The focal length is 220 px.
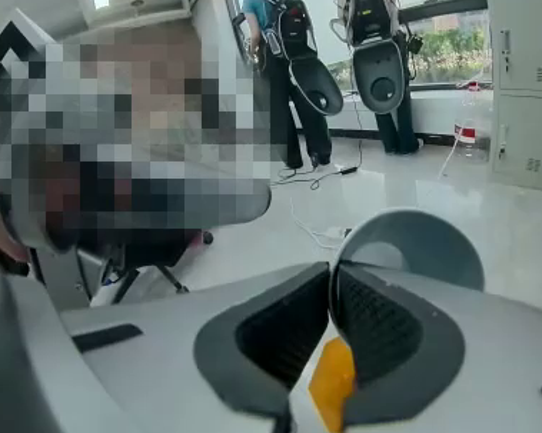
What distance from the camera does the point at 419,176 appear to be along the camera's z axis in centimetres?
108.7

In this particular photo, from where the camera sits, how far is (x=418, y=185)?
1037 millimetres

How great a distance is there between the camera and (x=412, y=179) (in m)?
1.098

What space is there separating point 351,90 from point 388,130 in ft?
3.366

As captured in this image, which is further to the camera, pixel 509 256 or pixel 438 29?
pixel 438 29

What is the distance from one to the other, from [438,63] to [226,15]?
344.9 cm

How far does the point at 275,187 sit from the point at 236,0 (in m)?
3.393

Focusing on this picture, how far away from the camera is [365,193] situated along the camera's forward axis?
118.5 centimetres

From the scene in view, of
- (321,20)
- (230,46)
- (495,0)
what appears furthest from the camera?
(230,46)

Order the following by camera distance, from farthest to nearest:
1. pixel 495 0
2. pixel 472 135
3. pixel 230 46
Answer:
pixel 230 46 > pixel 472 135 > pixel 495 0

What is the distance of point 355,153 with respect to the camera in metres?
1.648

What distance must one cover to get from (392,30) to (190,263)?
5.942 feet

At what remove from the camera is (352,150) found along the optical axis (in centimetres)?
171.0

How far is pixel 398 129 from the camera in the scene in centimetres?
125.4

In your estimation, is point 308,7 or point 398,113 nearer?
point 398,113

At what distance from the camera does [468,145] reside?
890 millimetres

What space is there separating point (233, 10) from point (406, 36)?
3252mm

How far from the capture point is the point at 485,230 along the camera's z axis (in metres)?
0.637

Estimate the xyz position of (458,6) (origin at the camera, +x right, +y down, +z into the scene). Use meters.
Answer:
(1.246, -1.439, 0.653)

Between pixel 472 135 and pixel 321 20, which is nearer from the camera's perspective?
pixel 472 135

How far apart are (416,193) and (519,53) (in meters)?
0.873

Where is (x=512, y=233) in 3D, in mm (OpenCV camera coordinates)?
(947, 146, 551)

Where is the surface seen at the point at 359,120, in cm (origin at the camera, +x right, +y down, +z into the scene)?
(81.5, -89.2, 176.8)
